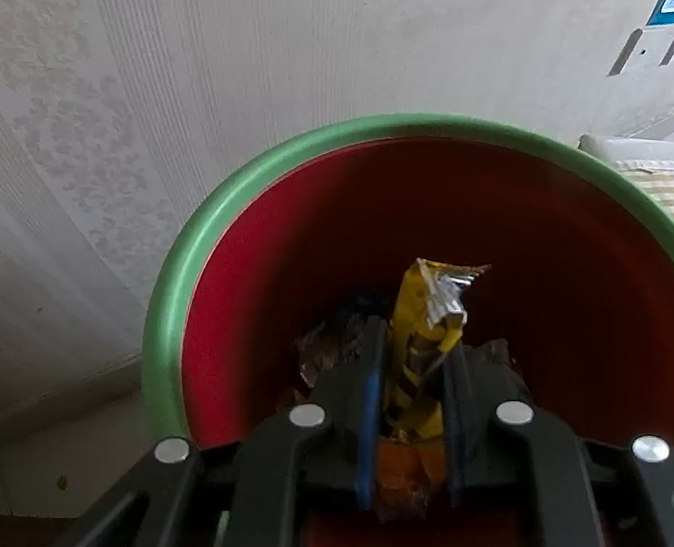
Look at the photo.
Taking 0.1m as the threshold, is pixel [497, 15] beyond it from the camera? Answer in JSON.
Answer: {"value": true}
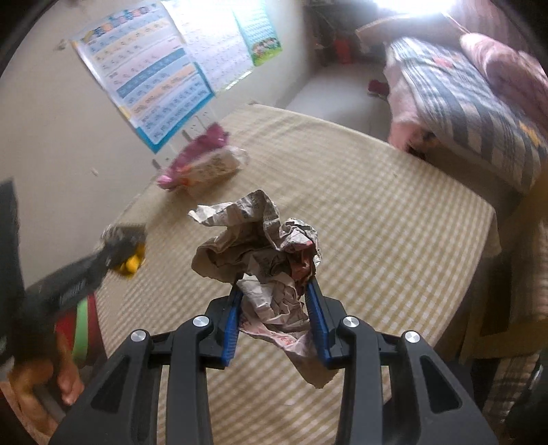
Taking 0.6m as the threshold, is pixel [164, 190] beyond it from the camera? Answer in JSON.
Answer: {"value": false}
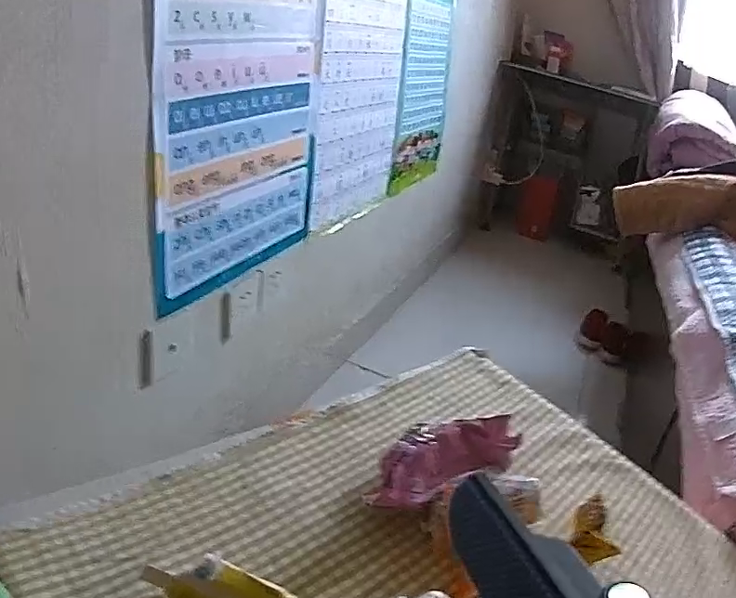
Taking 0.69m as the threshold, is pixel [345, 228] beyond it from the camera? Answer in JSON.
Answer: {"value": true}
